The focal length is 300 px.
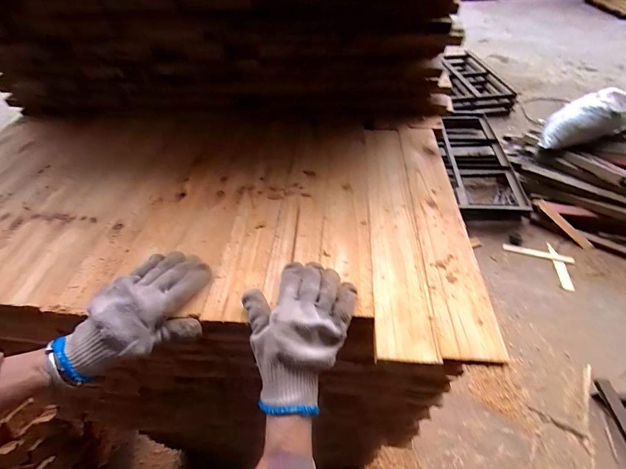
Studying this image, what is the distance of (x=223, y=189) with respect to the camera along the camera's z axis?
21.32 inches

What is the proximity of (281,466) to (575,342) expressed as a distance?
2.400 meters

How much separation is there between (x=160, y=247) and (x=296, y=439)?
0.325 meters

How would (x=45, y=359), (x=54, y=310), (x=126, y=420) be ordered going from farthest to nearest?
(x=126, y=420) → (x=54, y=310) → (x=45, y=359)

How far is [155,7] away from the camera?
575 millimetres

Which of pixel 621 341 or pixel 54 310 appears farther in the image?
pixel 621 341

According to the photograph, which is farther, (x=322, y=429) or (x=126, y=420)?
(x=126, y=420)

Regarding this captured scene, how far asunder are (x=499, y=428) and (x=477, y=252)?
1.175 m

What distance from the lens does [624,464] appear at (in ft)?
5.007

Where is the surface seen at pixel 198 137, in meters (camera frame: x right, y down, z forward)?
(-0.301, -0.254, 0.793)

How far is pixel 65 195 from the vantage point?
542 millimetres

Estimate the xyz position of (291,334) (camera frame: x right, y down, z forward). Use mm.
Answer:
(-23, 109, 328)

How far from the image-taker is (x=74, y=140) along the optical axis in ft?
2.550

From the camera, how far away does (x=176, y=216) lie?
501 millimetres

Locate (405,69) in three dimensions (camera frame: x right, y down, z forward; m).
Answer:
(0.184, -0.326, 0.598)

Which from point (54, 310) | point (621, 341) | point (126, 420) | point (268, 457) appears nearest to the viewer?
point (268, 457)

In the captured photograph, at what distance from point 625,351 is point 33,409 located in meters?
3.029

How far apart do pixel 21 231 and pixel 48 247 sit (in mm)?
70

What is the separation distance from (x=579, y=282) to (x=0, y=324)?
9.876 ft

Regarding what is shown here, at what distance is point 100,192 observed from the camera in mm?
551

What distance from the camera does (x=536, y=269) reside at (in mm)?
2287

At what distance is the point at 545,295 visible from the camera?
7.111 ft
